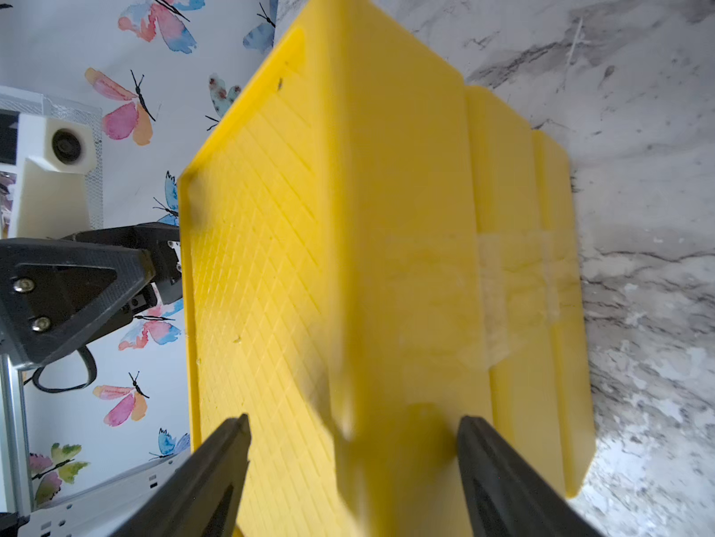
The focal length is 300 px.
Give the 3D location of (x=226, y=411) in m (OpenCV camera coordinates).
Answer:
(-0.067, 0.067, 0.150)

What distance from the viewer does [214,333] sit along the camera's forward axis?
0.161 meters

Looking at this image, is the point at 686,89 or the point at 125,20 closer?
the point at 686,89

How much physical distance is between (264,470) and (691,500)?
0.261 meters

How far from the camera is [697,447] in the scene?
192 mm

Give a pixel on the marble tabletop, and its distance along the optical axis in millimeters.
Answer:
(679, 185), 194 millimeters

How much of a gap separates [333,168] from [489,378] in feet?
0.294

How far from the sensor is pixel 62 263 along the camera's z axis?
0.463ft

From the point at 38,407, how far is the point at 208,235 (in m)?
0.674

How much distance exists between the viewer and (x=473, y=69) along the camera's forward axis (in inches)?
11.22

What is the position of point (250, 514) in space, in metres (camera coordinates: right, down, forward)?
(-0.048, 0.102, 0.132)

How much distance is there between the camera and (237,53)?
1.913ft

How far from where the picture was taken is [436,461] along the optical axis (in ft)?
0.272

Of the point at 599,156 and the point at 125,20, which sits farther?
the point at 125,20

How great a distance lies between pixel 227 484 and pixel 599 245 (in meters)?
0.262

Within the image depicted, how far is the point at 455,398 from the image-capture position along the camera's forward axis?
0.306 ft

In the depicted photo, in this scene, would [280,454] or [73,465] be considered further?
[73,465]

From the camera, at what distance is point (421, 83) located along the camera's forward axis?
0.097 meters
